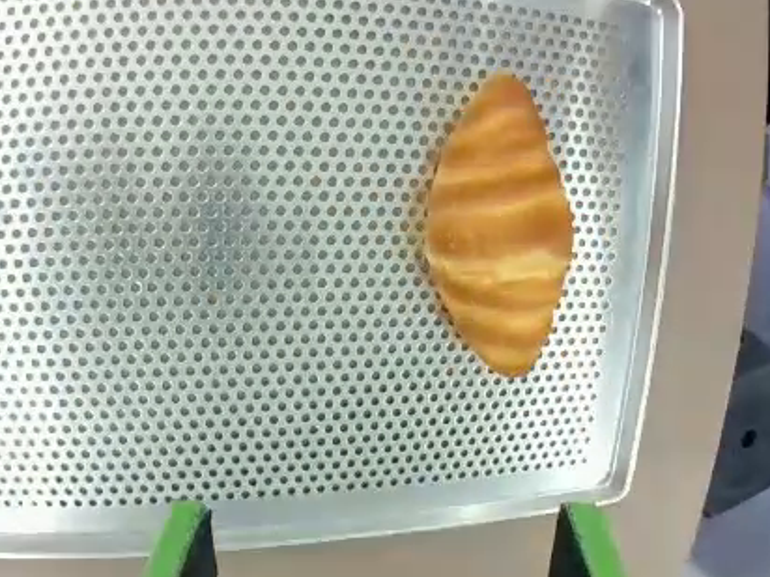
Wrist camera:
<question>What's the grasp width for the bread (cm)? Answer in JSON.</question>
<answer>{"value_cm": 6.9}</answer>
<question>Guess how far the bread is from the lens. Answer in cm. Answer in JSON.</question>
<answer>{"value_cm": 29.3}</answer>
<question>In the real world, how long is the bread (cm)? Answer in JSON.</question>
<answer>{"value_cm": 14.5}</answer>
